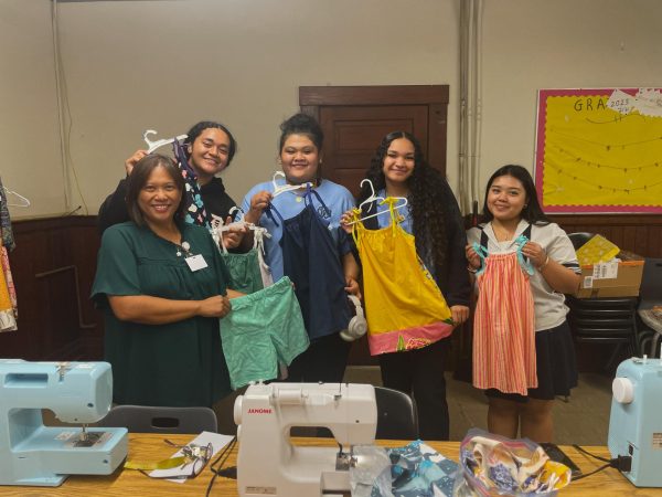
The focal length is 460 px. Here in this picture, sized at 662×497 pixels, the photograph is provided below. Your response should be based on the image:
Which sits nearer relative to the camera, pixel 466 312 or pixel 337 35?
pixel 466 312

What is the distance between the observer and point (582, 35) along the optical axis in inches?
136

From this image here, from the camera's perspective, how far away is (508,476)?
1.07m

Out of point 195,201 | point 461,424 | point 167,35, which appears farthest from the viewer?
point 167,35

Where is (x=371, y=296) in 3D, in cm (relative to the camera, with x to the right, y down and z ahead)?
(18, 21, 202)

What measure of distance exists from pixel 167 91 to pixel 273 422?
3216mm

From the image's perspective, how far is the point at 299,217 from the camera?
6.39 ft

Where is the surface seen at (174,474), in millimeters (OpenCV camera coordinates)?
(-402, 581, 1195)

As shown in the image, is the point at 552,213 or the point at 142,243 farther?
the point at 552,213

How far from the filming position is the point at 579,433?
287 cm

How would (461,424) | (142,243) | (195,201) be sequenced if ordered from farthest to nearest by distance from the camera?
(461,424) → (195,201) → (142,243)

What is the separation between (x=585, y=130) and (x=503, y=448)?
3.11 m

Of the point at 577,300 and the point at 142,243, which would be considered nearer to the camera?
the point at 142,243

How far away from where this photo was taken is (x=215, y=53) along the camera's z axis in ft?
11.7

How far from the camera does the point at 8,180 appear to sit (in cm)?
319

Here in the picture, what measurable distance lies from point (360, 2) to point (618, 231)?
263 cm

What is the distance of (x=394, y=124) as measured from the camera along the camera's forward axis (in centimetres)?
357

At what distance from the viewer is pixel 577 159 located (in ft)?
11.5

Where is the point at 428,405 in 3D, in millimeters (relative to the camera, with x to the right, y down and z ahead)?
(437, 703, 2076)

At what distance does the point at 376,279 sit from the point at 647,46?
3.08m

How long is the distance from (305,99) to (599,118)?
222 cm

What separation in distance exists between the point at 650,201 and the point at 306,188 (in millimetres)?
2980

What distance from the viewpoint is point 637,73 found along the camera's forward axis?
3.47 m
